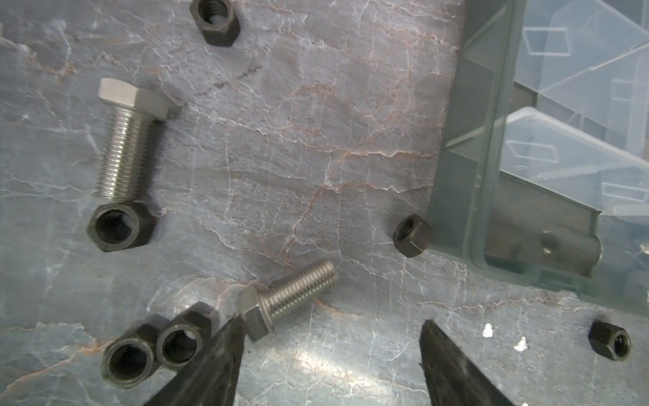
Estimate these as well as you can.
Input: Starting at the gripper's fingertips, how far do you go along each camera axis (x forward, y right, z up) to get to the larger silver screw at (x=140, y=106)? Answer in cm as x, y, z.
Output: [0.6, -8.4, 9.0]
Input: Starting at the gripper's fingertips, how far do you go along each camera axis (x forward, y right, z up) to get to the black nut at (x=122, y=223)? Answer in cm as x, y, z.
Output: [1.9, -10.4, 4.0]
